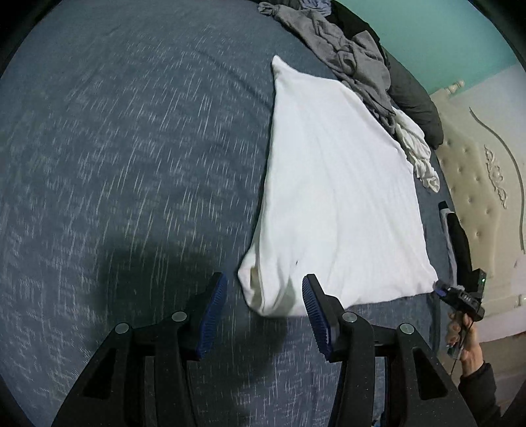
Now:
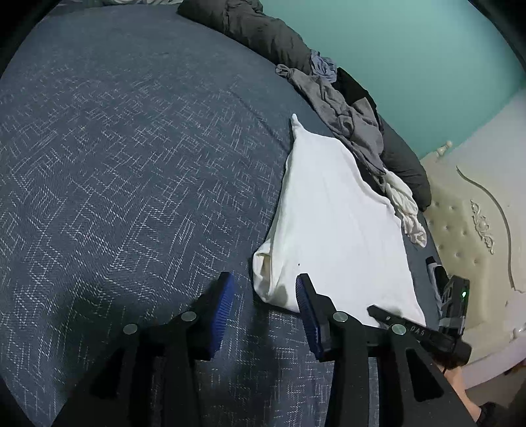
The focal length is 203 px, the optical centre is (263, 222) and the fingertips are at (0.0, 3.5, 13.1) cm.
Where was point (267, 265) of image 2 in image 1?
[255, 278]
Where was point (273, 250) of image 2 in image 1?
[260, 261]
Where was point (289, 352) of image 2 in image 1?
[286, 355]
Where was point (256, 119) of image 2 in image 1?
[231, 80]
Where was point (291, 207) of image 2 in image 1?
[277, 189]
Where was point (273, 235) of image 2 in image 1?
[258, 238]
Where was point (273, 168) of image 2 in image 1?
[257, 142]
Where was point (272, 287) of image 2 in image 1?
[266, 301]
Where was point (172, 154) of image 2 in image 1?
[123, 175]
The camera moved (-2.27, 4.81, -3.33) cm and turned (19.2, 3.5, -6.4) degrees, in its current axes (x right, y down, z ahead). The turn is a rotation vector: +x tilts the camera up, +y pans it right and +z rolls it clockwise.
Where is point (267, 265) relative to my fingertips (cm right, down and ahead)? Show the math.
Same point in image 1: (255, 278)
Lens distortion: small
Corrected for the turn = (255, 278) rotated by (-19.2, -3.5, 6.4) degrees = (228, 360)
Parallax in y = 360 - 265 = 95 px
Pixels from centre = 360 - 222 = 138 px
Depth = (focal length · move down - pixels from centre · move ahead) / parallax = (203 · 4.81 - 138 · (-3.33)) / 95 = (976.43 - (-459.54)) / 95 = 1435.97 / 95 = 15.1 cm
Right of the camera = (x - centre x) · depth / focal length = (267 - 263) · 15.1 / 203 = 0.3 cm
Down from the camera = (y - centre y) · depth / focal length = (265 - 222) · 15.1 / 203 = 3.2 cm
Offset = (right, down, depth) - fingertips = (0.3, 3.2, 15.1) - (0.0, 3.5, 13.1) = (0.3, -0.3, 2.0) cm
Between the fingers? no
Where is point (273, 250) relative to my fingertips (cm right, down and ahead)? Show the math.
Same point in image 1: (260, 261)
Lens distortion: small
Corrected for the turn = (260, 261) rotated by (-19.2, -3.5, 6.4) degrees = (237, 338)
Parallax in y = 338 - 250 = 88 px
Pixels from centre = 338 - 222 = 116 px
Depth = (focal length · move down - pixels from centre · move ahead) / parallax = (203 · 4.81 - 116 · (-3.33)) / 88 = (976.43 - (-386.28)) / 88 = 1362.71 / 88 = 15.5 cm
Right of the camera = (x - centre x) · depth / focal length = (273 - 263) · 15.5 / 203 = 0.8 cm
Down from the camera = (y - centre y) · depth / focal length = (250 - 222) · 15.5 / 203 = 2.1 cm
Offset = (right, down, depth) - fingertips = (0.8, 2.1, 15.5) - (0.0, 3.5, 13.1) = (0.8, -1.4, 2.4) cm
Between the fingers? no
